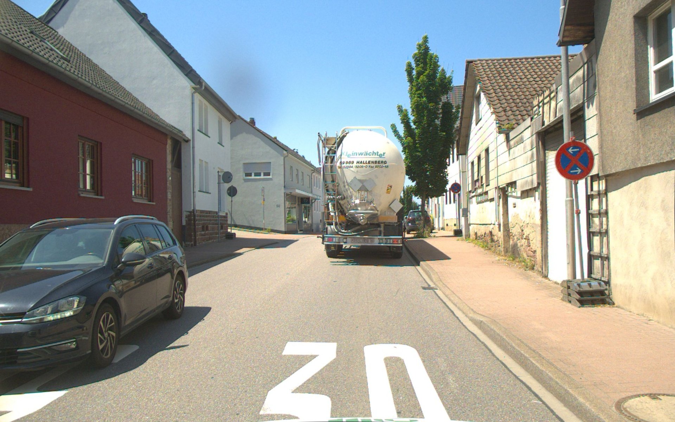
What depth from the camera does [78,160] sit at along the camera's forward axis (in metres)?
14.7

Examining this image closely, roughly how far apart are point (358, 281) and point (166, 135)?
41.5 feet

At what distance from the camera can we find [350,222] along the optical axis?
1666cm

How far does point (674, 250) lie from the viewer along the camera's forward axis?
6.60m

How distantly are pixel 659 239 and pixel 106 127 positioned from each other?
14518mm

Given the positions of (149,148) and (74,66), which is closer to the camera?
(74,66)

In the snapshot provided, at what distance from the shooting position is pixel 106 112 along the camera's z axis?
1628 cm

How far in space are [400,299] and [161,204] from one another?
13965 mm

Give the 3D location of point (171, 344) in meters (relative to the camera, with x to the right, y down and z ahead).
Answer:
(-2.02, 1.54, 6.70)

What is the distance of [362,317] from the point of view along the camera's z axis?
26.8 feet

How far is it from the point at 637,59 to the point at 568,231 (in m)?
4.60

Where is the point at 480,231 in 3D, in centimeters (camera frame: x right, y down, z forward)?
(536, 88, 2209)

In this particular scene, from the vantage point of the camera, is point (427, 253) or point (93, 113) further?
point (427, 253)

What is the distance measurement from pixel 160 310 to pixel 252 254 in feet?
49.2

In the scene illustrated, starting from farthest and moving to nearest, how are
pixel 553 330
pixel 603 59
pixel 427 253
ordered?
pixel 427 253 > pixel 603 59 > pixel 553 330

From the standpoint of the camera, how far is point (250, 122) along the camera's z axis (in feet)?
177

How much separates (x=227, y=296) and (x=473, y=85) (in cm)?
1532

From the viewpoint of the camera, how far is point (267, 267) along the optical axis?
52.7 ft

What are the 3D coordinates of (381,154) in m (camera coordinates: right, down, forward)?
(1.10, -1.42, 16.05)

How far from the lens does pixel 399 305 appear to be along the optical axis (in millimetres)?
9359

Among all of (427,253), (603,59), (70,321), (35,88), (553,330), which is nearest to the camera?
(70,321)

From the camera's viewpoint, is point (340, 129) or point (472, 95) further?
point (472, 95)

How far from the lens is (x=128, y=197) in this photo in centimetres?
1798
